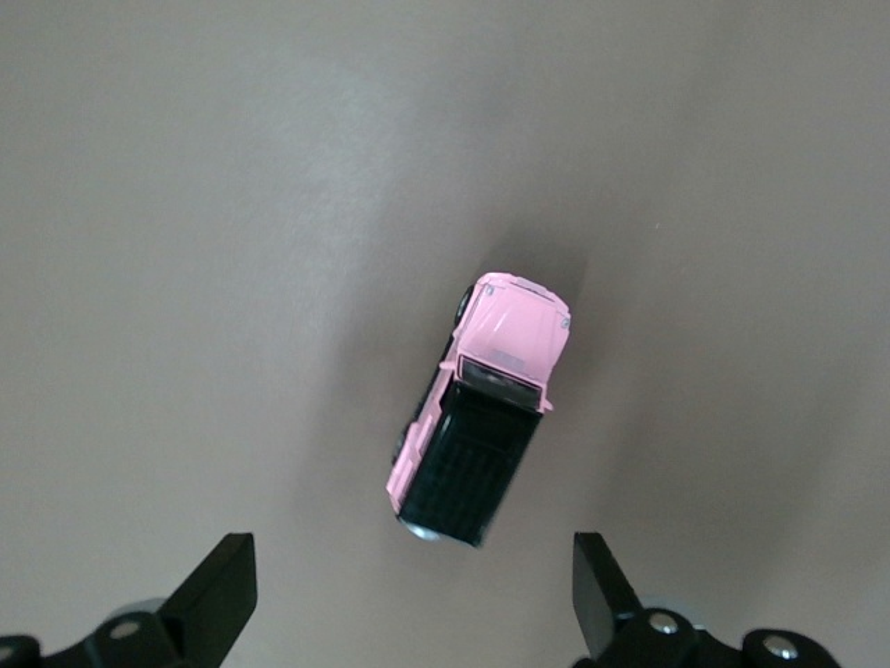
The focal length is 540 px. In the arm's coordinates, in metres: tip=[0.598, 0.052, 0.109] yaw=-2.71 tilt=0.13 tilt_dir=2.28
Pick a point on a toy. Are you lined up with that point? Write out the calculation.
Toy: pixel (462, 446)
Where the gripper would land: (419, 451)
Gap right in the picture ≈ 0.019 m
Gap up in the picture ≈ 0.005 m
Picture right, in the arm's axes = (cos(yaw), sin(yaw)) = (cos(-2.71), sin(-2.71)) = (-0.908, -0.418)
Picture up, in the arm's axes = (-sin(yaw), cos(yaw)) = (0.418, -0.908)
Move = gap right × picture right + gap up × picture up = 0.019 × (-0.908, -0.418) + 0.005 × (0.418, -0.908) = (-0.015, -0.012) m
Goal = tip + move = (0.598, 0.052) + (-0.015, -0.012) = (0.583, 0.040) m
Distance to move = √((-0.015)² + (-0.012)²) = 0.019 m
Lined up (within 0.02 m)? 0.019 < 0.02, so yes
